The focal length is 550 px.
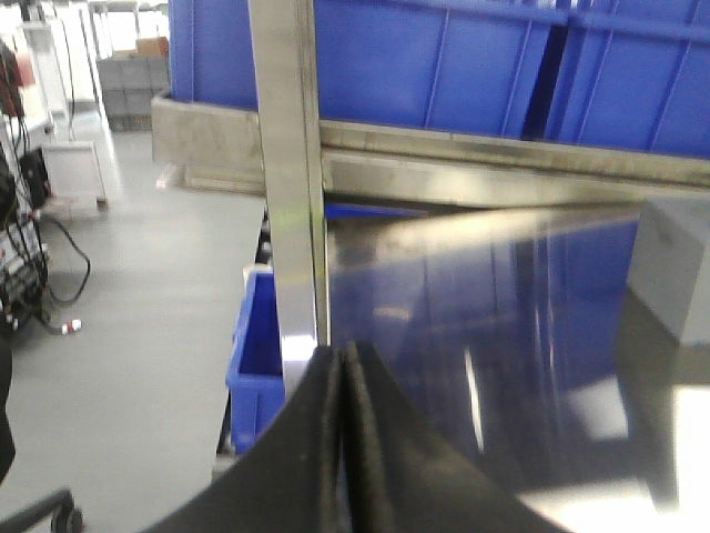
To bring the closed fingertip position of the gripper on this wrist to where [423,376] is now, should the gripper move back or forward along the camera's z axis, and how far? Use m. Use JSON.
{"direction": "forward", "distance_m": 0.245}

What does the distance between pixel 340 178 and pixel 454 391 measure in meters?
0.347

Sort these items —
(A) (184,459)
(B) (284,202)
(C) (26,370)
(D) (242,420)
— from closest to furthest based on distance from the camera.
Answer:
(B) (284,202)
(D) (242,420)
(A) (184,459)
(C) (26,370)

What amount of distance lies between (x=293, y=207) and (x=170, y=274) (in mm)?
1772

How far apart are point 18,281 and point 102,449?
0.716 meters

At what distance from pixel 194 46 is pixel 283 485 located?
68.4 cm

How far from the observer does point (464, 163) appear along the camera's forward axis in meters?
0.652

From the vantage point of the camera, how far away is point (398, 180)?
0.647 meters

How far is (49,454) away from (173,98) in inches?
43.29

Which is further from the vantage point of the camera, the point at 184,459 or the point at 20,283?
the point at 20,283

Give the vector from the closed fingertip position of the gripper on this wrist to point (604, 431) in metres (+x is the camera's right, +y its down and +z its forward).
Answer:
(0.149, 0.077, 0.198)

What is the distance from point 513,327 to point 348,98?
1.210 ft

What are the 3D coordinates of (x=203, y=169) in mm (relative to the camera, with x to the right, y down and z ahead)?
(-168, -92, 657)

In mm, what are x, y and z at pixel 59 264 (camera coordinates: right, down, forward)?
(-1173, 78, 2271)

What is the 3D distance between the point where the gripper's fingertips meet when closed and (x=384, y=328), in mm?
320

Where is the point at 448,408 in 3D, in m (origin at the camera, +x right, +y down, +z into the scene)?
(0.064, 0.099, 0.336)

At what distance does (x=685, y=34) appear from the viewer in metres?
0.642

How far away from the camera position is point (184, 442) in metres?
1.407

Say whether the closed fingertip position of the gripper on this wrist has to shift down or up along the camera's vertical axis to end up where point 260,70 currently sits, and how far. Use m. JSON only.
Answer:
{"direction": "up", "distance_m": 0.194}

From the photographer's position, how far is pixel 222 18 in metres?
0.655

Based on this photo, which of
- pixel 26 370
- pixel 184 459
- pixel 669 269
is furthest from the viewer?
pixel 26 370

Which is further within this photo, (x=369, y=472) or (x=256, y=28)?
(x=256, y=28)

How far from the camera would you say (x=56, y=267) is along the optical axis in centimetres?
225.0

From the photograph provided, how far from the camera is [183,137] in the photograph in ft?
2.071

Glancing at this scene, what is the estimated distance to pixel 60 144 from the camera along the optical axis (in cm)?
267.3

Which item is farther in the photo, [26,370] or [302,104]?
[26,370]

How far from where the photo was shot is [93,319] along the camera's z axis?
1918 mm
